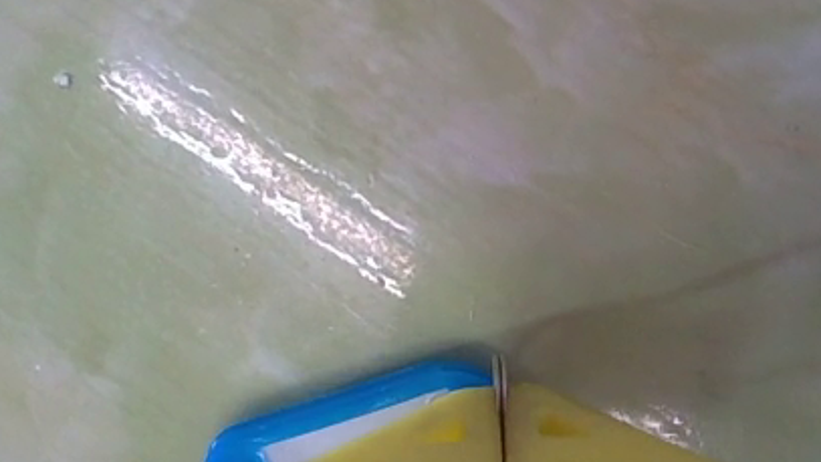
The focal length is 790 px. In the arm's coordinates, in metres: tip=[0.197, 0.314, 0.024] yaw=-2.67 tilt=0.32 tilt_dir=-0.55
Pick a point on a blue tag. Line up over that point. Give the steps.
Blue tag: pixel (321, 426)
Spot straight below the gripper: (518, 375)
Offset right in the picture ≈ -0.027 m
Offset up in the picture ≈ -0.007 m
Picture right, in the arm's axes = (cos(yaw), sin(yaw)) = (cos(-2.67), sin(-2.67)) = (-0.891, -0.454)
Picture up, in the arm's axes = (-sin(yaw), cos(yaw)) = (0.454, -0.891)
Move = offset right × picture right + offset up × picture up = -0.027 × (-0.891, -0.454) + (-0.007) × (0.454, -0.891) = (0.021, 0.018) m
New position = tip + move = (0.197, 0.314) + (0.021, 0.018) = (0.218, 0.332) m
Length of the move = √(0.021² + 0.018²) = 0.028 m
Lined up already (within 0.02 m)? 0.028 ≥ 0.02, so no
